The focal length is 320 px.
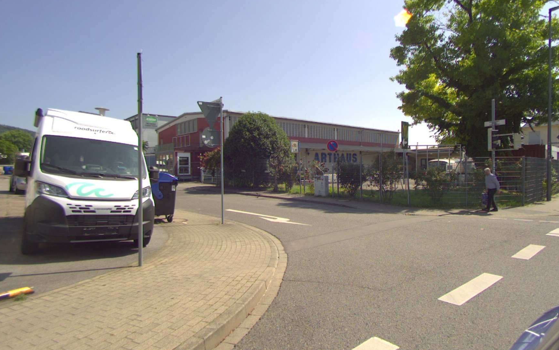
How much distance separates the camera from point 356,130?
53074 mm

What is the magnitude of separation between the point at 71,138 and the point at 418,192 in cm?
1576

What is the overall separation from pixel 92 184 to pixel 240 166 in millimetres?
18403

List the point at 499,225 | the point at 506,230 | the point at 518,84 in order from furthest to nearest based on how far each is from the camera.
the point at 518,84
the point at 499,225
the point at 506,230

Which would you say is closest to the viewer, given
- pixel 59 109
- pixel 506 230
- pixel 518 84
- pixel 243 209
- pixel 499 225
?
pixel 59 109

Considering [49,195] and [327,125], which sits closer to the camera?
[49,195]

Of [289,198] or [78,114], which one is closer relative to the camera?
[78,114]

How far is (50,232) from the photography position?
4.85 meters

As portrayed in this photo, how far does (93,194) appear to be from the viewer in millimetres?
5371

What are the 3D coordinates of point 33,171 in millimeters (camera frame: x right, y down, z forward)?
(-4217, -56, 5489)

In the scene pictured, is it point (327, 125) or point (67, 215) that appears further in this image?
point (327, 125)

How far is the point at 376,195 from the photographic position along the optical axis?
59.8 feet

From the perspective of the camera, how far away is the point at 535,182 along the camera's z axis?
14602mm

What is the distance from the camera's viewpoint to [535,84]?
54.1ft

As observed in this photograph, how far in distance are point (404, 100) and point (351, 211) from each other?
13.4 m

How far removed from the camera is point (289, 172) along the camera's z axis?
19976 mm

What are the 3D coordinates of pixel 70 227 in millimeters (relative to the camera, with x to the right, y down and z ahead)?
(-3283, 786, 5034)

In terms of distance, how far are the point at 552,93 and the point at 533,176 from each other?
4557 millimetres

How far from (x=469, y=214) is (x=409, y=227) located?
4.71m

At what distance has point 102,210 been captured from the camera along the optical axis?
17.5 feet

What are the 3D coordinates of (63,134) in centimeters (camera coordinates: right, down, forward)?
(-412, -73, 611)

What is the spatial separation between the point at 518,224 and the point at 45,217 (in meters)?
11.2

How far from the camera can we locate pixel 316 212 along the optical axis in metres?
11.9
